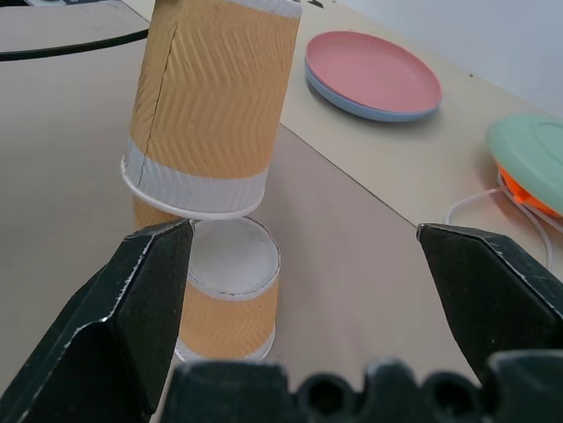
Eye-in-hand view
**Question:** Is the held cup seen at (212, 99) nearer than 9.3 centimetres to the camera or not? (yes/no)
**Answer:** No

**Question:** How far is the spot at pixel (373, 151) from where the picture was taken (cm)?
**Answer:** 42.0 centimetres

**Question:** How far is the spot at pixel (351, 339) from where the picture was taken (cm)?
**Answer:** 25.6 centimetres

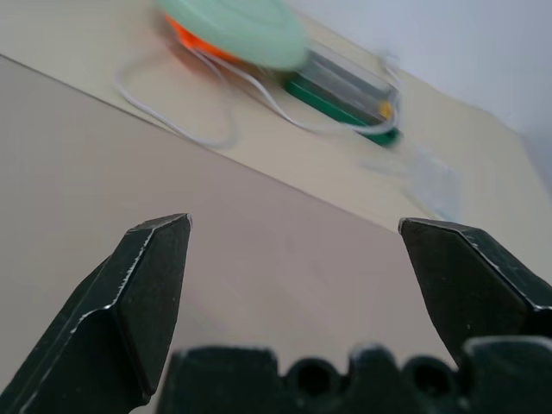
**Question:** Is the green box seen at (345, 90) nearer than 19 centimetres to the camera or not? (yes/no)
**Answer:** No

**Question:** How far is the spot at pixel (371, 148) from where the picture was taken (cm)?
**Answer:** 41.9 centimetres

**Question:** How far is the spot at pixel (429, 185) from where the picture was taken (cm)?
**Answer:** 42.5 centimetres

